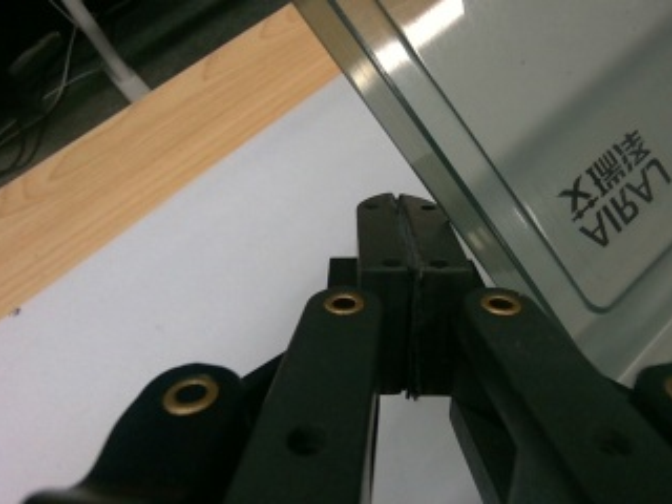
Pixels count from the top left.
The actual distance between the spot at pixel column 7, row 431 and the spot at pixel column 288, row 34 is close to 22.4 cm.
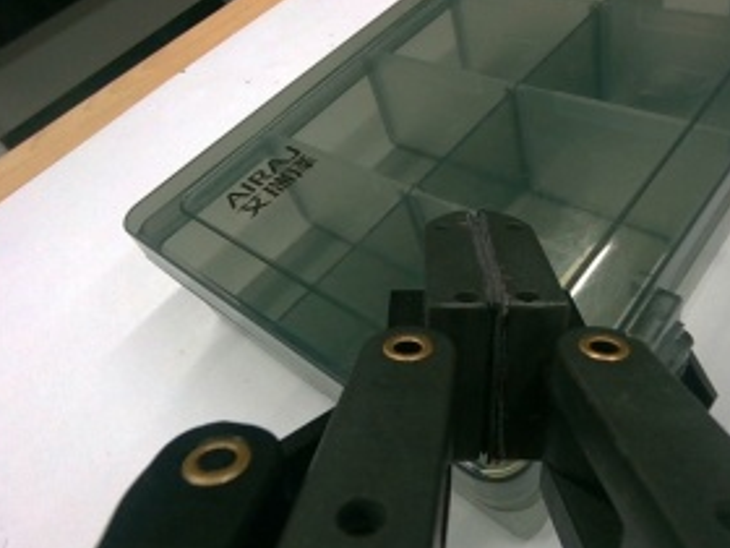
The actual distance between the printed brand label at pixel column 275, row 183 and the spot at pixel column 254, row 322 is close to 5.0 cm.
